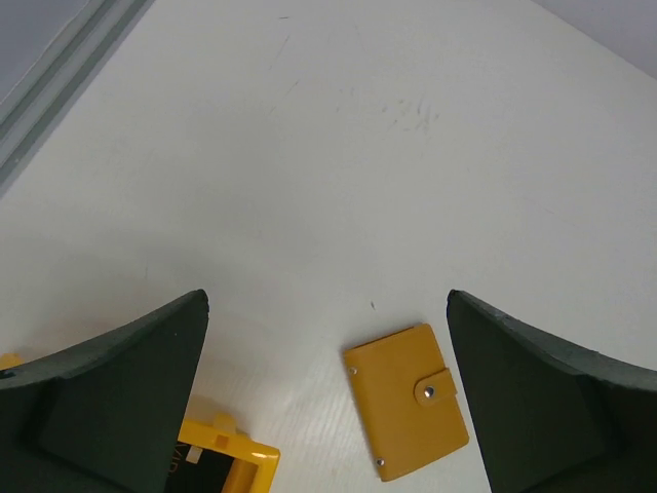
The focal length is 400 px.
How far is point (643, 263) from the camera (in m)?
0.424
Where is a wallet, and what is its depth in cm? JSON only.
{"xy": [402, 384], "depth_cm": 31.9}
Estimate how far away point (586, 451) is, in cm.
6.8
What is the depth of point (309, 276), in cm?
33.5
